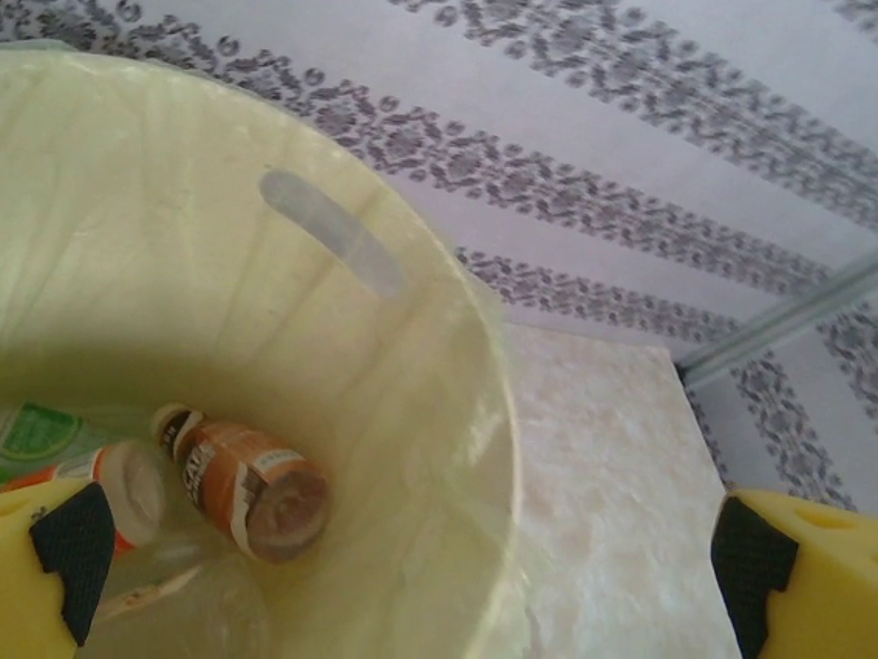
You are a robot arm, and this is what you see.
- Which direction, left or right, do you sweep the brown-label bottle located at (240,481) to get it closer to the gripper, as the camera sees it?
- Right.
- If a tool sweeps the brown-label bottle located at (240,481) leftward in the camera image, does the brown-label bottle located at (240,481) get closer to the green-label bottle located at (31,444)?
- Yes.
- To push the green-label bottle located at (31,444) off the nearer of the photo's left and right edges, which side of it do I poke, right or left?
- Right.
